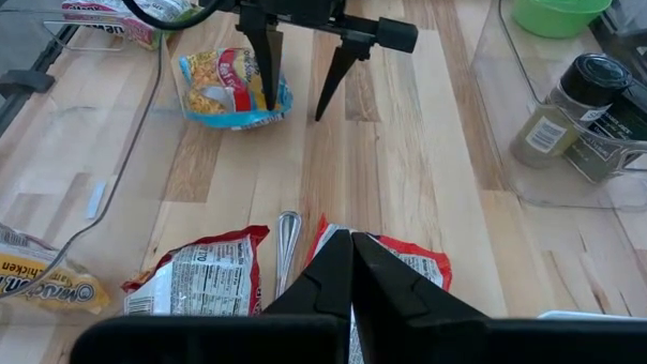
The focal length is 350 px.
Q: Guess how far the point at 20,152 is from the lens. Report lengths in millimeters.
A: 350 mm.
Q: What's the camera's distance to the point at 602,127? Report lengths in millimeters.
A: 323 mm.
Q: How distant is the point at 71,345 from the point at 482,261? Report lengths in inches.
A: 13.2 in.
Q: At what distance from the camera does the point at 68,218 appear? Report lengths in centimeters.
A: 31.1 cm.
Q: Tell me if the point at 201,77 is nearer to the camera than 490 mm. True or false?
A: True.
